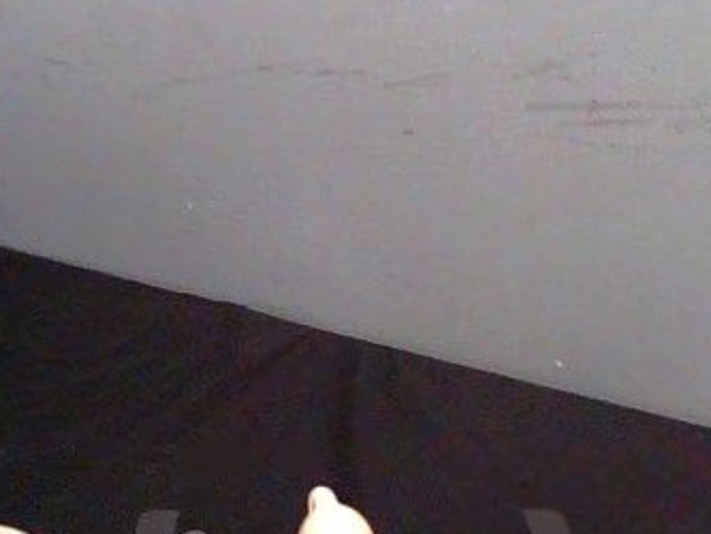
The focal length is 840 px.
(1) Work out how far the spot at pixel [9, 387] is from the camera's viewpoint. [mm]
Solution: About 555mm
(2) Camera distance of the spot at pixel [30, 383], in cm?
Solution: About 55.4cm
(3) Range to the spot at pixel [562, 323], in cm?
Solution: About 46.4cm
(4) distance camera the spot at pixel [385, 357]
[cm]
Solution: About 52.3cm
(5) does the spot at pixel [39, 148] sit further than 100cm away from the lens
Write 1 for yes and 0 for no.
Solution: 0
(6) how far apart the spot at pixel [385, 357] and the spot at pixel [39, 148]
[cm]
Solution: About 37.6cm
